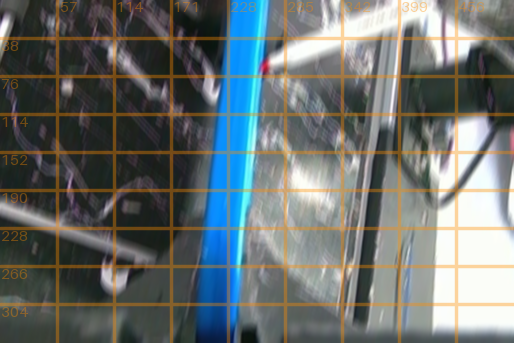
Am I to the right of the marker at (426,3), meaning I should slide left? Nope
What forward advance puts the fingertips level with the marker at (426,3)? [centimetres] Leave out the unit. 7.8
